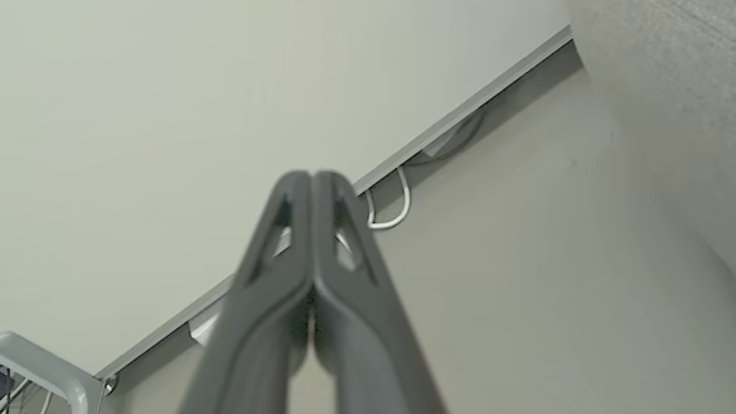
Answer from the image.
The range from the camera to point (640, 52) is 34.1 cm.
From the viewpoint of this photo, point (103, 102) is 72.3 cm away.
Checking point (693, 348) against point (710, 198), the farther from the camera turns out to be point (693, 348).
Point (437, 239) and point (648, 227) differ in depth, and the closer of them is point (648, 227).
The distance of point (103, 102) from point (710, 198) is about 64.4 cm.
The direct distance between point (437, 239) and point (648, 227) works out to 26.0 cm.
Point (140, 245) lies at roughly 86.4 cm from the camera.
